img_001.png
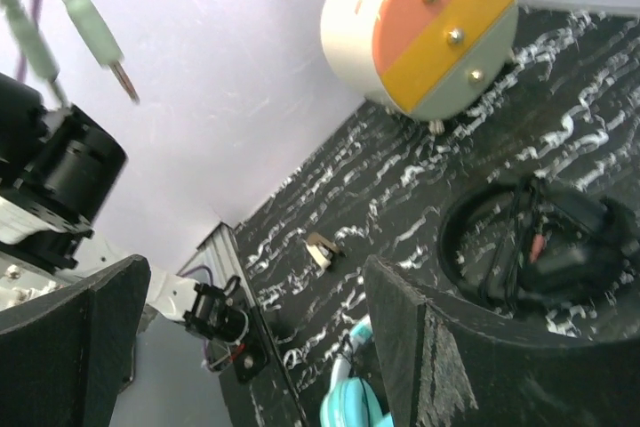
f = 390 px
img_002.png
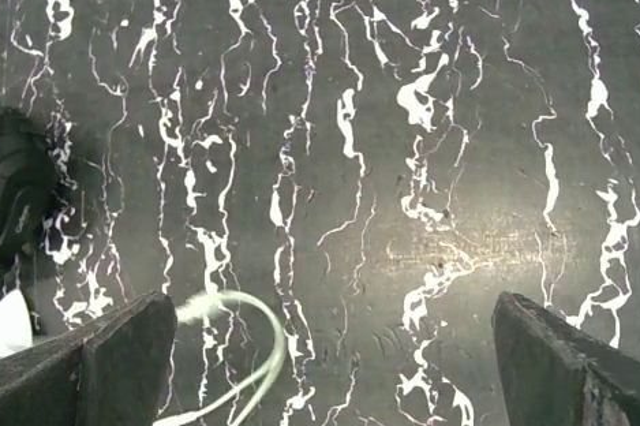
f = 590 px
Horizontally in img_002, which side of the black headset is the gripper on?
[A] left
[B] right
B

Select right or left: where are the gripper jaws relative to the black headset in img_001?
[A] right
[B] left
B

